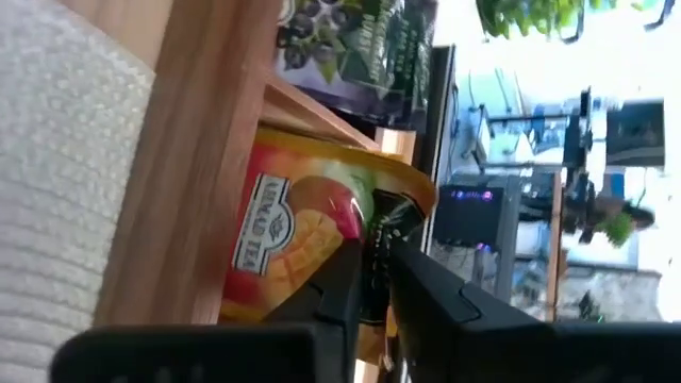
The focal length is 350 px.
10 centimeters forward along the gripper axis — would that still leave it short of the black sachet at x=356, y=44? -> No.
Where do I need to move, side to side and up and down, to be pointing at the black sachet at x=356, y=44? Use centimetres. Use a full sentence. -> To center the black sachet at x=356, y=44 on the tool axis, the gripper moves 0.6 centimeters left and 6.3 centimeters up.
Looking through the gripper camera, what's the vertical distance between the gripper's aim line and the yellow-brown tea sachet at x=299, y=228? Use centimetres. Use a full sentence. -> In the gripper's frame, the yellow-brown tea sachet at x=299, y=228 sits relative to its pointing line, up or down, at 0.7 centimeters up.
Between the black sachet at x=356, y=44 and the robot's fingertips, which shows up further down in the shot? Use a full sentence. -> In the shot, the robot's fingertips appear further down.
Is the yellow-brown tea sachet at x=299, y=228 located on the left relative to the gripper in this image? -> Yes.
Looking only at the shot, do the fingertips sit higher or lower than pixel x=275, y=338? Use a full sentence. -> In the shot, the fingertips appear higher than pixel x=275, y=338.
